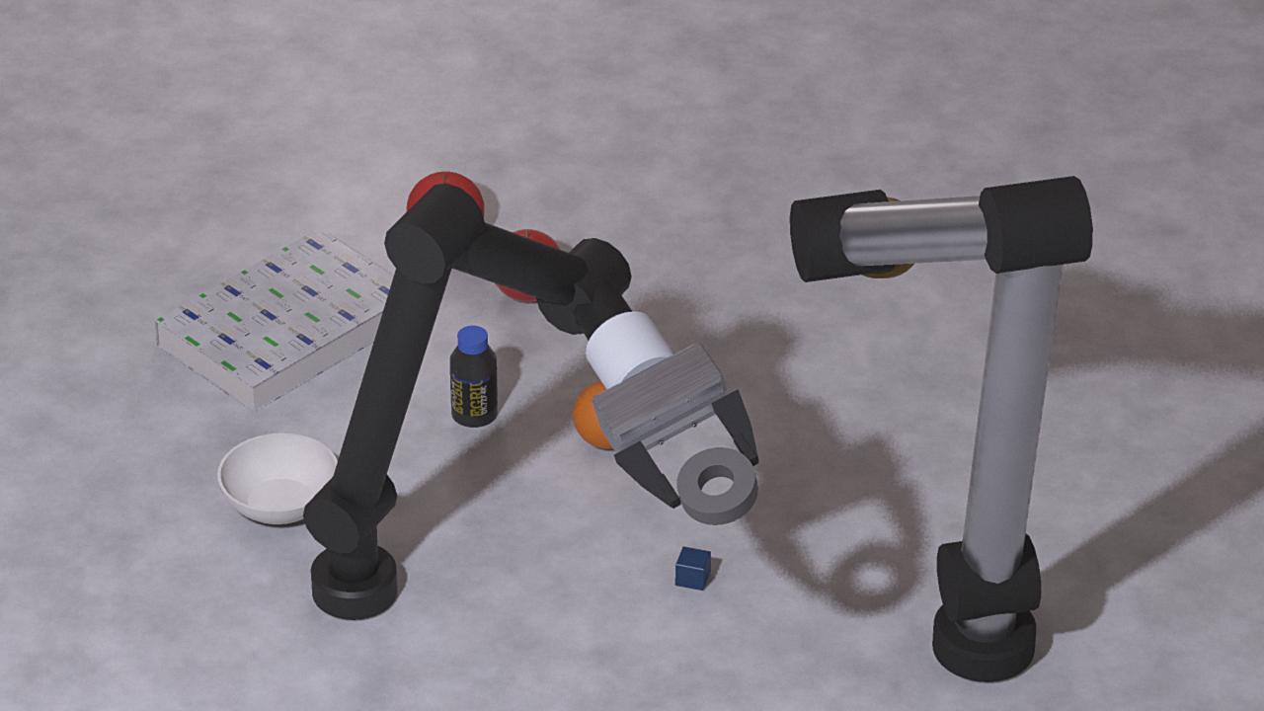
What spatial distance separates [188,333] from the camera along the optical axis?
424.8 centimetres

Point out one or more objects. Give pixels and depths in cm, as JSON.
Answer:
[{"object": "book", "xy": [279, 320], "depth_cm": 426.4}]

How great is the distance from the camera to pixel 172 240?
4.425 metres

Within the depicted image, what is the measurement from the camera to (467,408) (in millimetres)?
4169

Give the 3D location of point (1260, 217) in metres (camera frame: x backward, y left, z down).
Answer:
(-4.460, -0.670, -0.147)

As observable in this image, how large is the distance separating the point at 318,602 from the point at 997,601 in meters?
0.645

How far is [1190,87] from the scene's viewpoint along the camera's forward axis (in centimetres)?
464.8

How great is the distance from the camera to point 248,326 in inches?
167.59

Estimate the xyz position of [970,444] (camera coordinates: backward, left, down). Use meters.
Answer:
(-4.164, -0.337, 0.089)

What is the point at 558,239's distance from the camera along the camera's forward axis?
4427mm

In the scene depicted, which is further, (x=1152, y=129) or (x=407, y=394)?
(x=1152, y=129)

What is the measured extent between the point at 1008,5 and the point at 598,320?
117.7 centimetres

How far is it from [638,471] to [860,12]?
122.5cm

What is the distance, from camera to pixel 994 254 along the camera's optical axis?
3543 millimetres

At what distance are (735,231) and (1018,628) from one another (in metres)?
0.708

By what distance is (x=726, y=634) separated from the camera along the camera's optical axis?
394.6 centimetres

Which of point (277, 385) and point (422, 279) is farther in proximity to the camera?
point (277, 385)

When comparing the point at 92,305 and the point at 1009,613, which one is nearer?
the point at 1009,613
